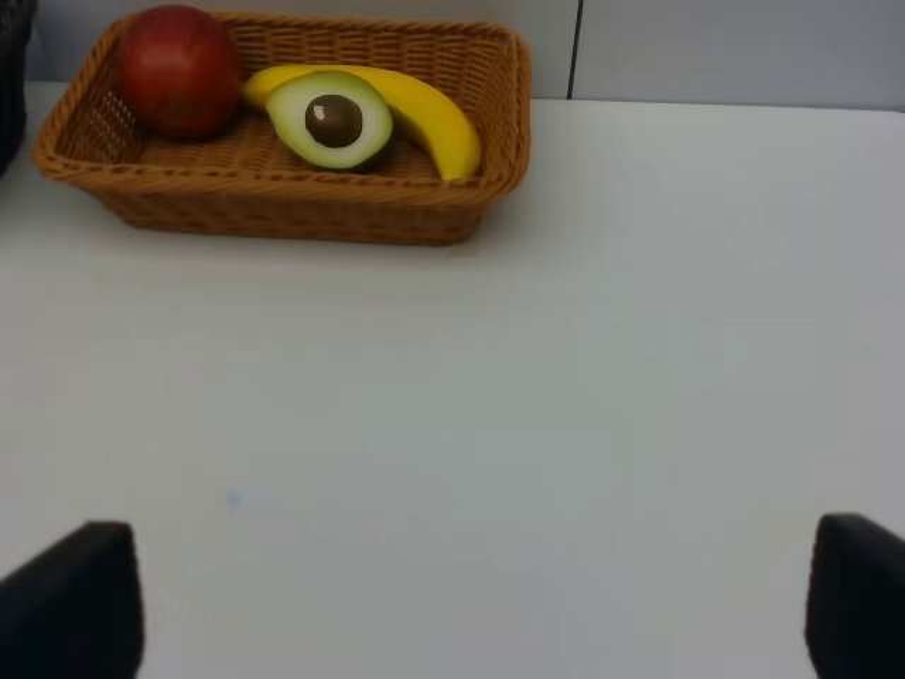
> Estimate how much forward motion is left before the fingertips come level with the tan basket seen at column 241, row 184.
38.6cm.
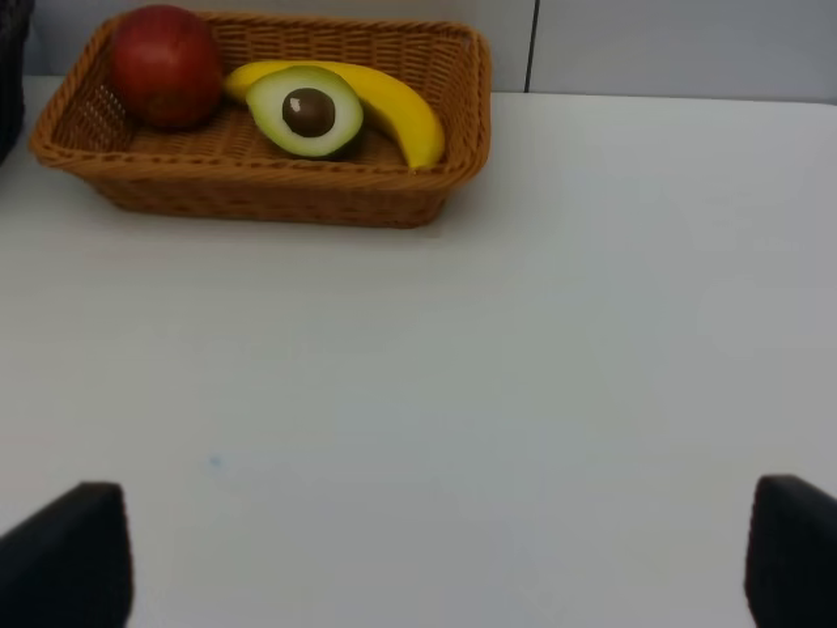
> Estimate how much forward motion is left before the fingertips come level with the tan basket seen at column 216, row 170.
38.7cm.
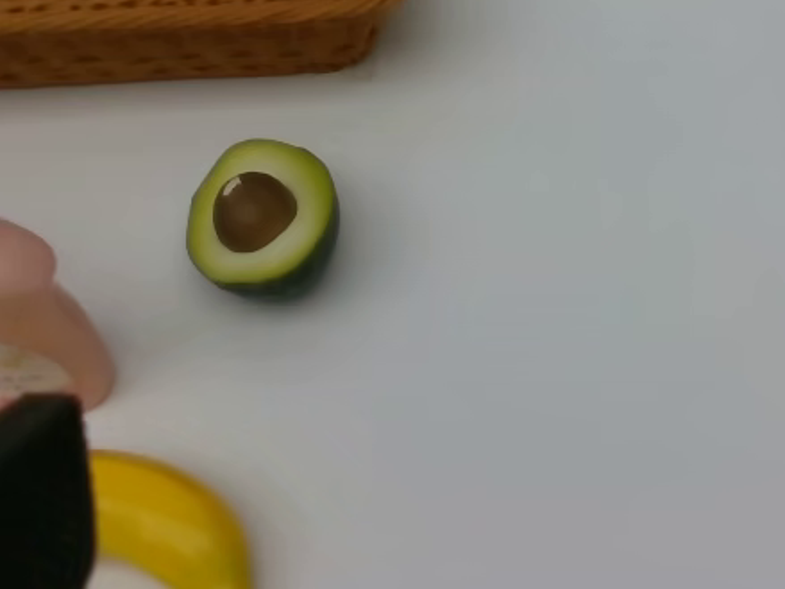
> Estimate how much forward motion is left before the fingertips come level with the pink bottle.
23.4cm.
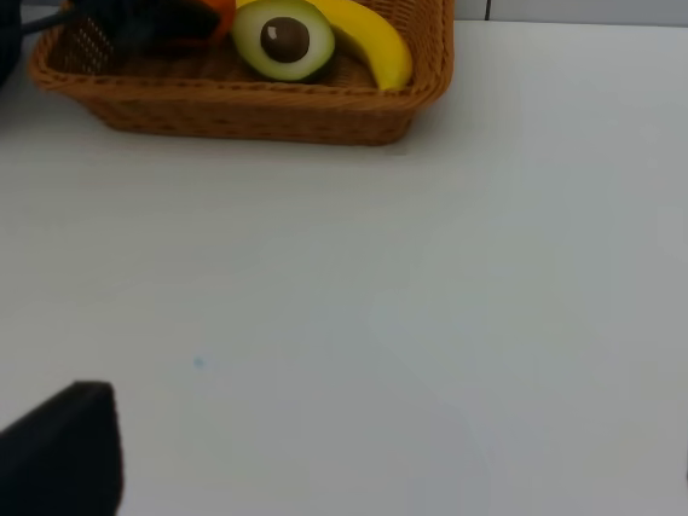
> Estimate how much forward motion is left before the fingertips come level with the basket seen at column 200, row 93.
38.7cm.
